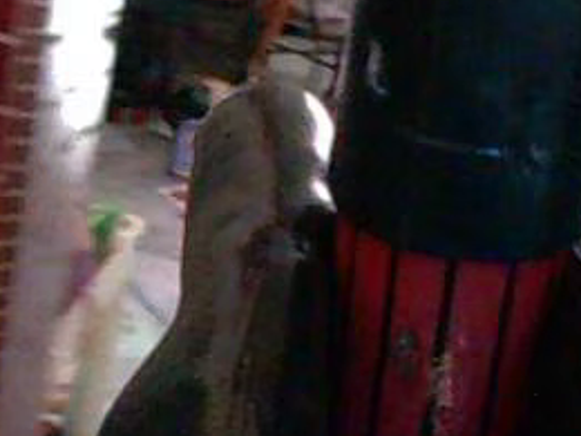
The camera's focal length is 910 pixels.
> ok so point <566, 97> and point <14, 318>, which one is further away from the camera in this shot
point <14, 318>
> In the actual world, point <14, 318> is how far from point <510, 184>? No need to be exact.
25 inches
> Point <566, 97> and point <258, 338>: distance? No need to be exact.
1 inch
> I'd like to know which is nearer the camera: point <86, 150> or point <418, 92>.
point <418, 92>
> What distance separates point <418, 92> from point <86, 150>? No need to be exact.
28 inches
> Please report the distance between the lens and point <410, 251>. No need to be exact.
3 inches
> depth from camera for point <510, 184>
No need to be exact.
3 inches
